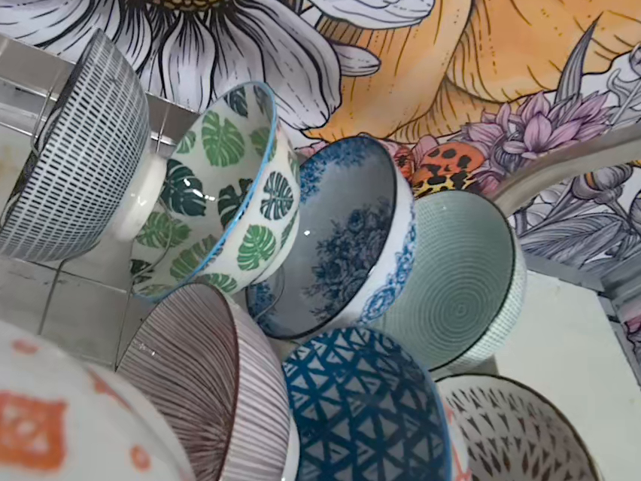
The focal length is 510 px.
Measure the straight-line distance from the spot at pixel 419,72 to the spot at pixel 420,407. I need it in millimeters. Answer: 262 mm
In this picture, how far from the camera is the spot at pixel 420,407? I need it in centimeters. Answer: 24.1 cm
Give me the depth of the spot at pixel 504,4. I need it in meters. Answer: 0.389 m
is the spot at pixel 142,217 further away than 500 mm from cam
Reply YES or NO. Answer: NO
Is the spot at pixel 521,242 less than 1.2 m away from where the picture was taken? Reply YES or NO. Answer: YES
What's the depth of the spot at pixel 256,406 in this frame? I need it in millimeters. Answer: 159 mm
